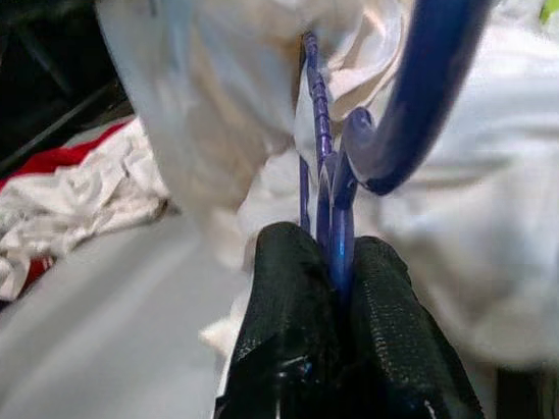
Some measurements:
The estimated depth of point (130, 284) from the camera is 0.382 metres.
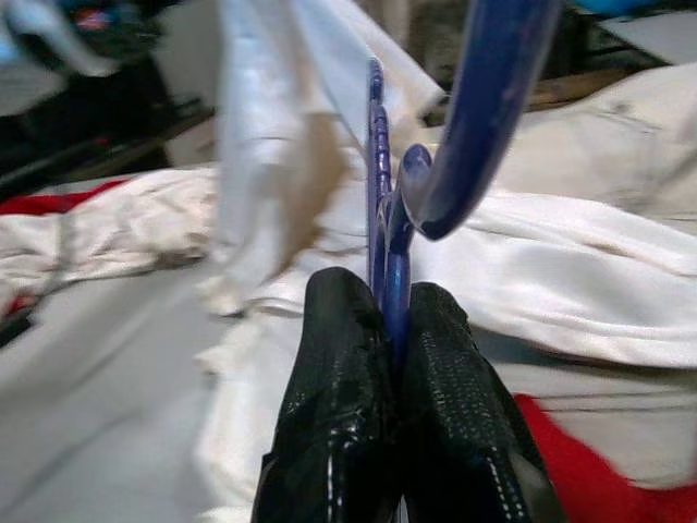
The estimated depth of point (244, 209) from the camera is 0.323 metres.
